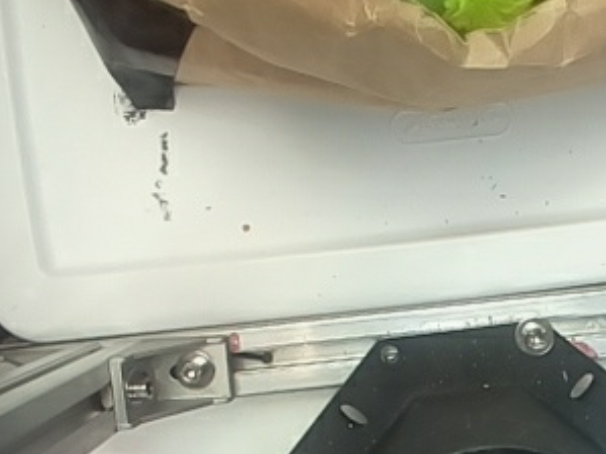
Along the camera's viewing axis, the point at x=491, y=390 is 0.272m out.
Along the camera's viewing axis, the point at x=315, y=266 is 0.306m out.
Along the camera's viewing axis, the point at x=11, y=142 is 0.334m out.
Along the camera's viewing axis, the point at x=536, y=274 is 0.284m out.
Along the camera's viewing axis, the point at x=404, y=242 is 0.297m out.
Along the camera's viewing axis, the point at x=562, y=341 is 0.272m out.
Between the point at x=404, y=242 and the point at x=536, y=274, the distance is 0.060m.
